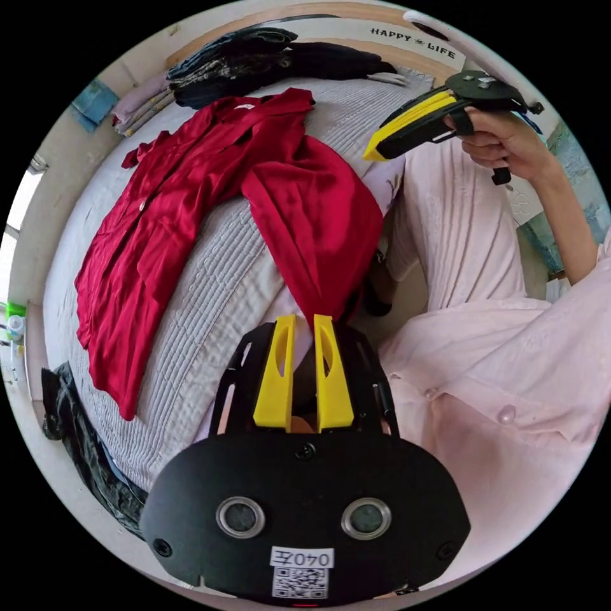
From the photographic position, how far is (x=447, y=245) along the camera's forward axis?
0.695ft

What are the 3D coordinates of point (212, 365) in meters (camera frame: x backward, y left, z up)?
(-0.180, 0.108, -0.061)

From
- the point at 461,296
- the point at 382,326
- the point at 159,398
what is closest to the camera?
the point at 159,398

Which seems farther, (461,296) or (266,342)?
(461,296)

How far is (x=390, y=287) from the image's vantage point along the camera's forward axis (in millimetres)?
491

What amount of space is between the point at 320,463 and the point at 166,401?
0.807ft

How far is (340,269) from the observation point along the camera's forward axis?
0.628 feet

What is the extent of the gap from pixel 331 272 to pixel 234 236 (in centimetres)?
12.2

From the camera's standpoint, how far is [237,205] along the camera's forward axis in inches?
7.82

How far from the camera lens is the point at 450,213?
186 millimetres

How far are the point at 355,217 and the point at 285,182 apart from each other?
97 millimetres

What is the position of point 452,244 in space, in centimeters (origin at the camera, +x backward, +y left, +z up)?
(-20.4, -20.9, 9.7)

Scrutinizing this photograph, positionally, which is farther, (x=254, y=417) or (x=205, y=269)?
(x=205, y=269)

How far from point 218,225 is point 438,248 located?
32.0 centimetres

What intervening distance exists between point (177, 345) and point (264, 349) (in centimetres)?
16.8

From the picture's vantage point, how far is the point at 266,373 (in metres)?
0.078

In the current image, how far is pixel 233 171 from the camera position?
7.11 inches

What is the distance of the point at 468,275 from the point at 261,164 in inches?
12.76

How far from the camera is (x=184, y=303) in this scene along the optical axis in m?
0.190

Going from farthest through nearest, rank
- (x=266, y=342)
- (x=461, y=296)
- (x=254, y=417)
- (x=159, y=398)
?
(x=461, y=296)
(x=159, y=398)
(x=266, y=342)
(x=254, y=417)

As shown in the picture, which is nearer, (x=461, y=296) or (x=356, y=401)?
(x=356, y=401)

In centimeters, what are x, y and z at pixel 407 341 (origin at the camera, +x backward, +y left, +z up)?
(-26.1, -15.7, -4.9)

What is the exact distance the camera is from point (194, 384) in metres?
0.177
